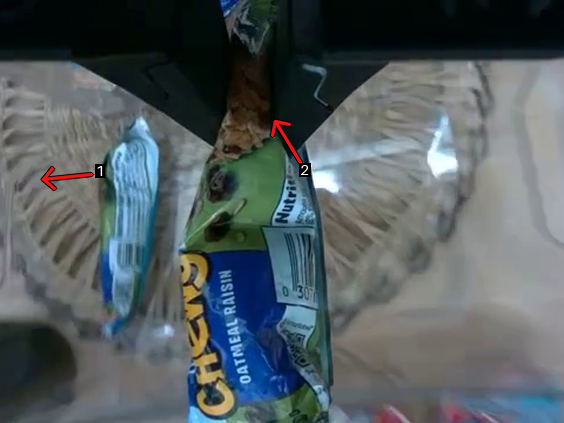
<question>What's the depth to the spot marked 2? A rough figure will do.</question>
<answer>8 centimetres</answer>
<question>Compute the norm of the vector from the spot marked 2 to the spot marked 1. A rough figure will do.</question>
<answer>26 centimetres</answer>
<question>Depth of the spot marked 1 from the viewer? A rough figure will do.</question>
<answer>28 centimetres</answer>
